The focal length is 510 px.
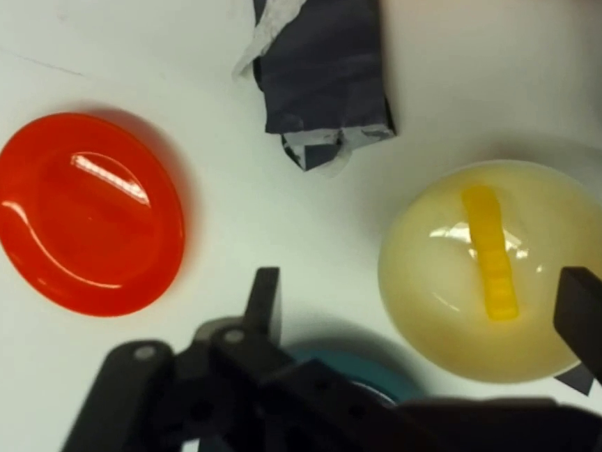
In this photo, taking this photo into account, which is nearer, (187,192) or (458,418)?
(458,418)

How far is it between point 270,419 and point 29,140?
0.631 ft

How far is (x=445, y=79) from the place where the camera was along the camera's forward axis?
19.6cm

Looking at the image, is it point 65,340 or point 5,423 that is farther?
point 5,423

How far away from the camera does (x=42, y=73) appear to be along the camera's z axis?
23.4 cm

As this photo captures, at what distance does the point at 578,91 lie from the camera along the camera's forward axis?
7.34 inches

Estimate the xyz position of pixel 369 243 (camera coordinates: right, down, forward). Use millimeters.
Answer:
(30, 7, 222)

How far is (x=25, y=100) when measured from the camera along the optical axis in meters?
0.240

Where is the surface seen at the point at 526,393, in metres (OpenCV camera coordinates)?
(0.099, 0.074, 0.224)

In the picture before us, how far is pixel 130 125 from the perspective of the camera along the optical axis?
0.231 metres

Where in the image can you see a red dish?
(88,213)

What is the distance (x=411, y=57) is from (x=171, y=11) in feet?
0.330

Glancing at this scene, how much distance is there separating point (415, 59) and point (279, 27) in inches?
2.16

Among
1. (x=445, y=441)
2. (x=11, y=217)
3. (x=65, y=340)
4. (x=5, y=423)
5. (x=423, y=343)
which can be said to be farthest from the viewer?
(x=5, y=423)

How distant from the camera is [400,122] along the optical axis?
20.5 cm

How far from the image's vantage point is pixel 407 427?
0.078 metres

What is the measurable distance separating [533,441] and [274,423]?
4.5 centimetres

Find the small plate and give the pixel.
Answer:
(426, 314)

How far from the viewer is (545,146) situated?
0.638 ft
